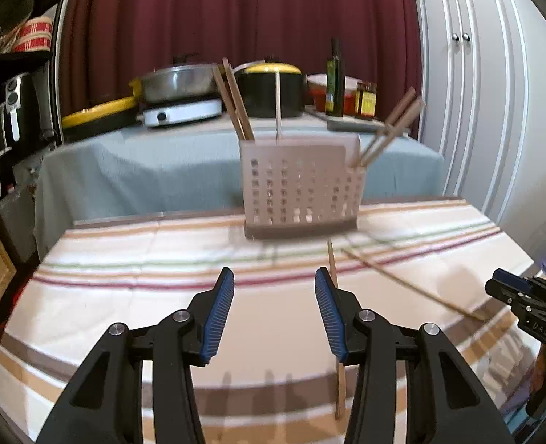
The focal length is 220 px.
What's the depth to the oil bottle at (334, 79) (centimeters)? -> 54.7 cm.
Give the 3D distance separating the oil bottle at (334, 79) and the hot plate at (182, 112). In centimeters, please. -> 44.5 cm.
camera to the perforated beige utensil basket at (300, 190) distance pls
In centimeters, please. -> 29.9 cm.
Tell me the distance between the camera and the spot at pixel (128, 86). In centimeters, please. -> 71.7 cm.
